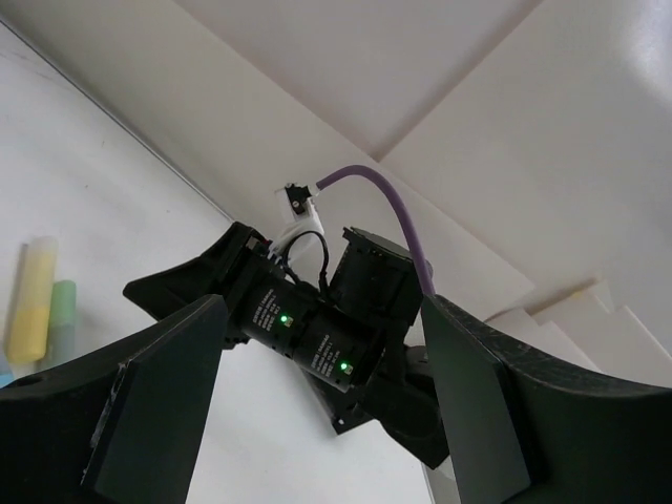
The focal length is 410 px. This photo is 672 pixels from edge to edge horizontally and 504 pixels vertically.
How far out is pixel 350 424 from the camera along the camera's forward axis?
619mm

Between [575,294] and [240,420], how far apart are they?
0.89m

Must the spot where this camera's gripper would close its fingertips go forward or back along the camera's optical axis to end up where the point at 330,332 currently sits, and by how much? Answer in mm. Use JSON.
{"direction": "forward", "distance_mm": 154}

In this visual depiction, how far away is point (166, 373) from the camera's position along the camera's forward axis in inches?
3.88

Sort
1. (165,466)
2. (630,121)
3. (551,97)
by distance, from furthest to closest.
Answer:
1. (630,121)
2. (551,97)
3. (165,466)

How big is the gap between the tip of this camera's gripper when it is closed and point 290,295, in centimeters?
16.9

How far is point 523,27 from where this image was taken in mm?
599

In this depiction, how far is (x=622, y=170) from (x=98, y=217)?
88.5 centimetres

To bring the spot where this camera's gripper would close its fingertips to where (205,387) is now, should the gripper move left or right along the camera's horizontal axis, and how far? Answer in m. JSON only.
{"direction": "left", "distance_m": 0.036}

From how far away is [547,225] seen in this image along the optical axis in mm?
854

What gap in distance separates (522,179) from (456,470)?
76.0cm

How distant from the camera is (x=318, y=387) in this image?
654mm

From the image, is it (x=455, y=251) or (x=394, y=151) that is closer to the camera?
(x=394, y=151)

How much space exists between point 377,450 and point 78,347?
1.755ft

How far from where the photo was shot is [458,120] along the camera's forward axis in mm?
680

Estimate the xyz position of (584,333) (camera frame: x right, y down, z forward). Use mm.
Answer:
(590, 180, 978)

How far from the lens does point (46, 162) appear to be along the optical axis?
0.43m

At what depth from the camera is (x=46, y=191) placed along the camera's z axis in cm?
40.7

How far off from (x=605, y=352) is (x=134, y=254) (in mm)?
1004

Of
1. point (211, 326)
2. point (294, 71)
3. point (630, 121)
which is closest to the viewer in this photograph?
point (211, 326)

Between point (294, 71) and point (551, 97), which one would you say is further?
point (551, 97)

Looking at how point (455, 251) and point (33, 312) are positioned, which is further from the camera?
point (455, 251)

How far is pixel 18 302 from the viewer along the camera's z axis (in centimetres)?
32.3

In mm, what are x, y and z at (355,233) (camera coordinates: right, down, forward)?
(12, -18, 300)

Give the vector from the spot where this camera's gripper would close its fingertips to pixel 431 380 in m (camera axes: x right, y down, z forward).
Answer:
(0.070, 0.069, 0.138)

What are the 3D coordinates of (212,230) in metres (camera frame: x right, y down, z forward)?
(-0.197, -0.043, 0.640)

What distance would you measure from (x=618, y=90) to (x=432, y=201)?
352 millimetres
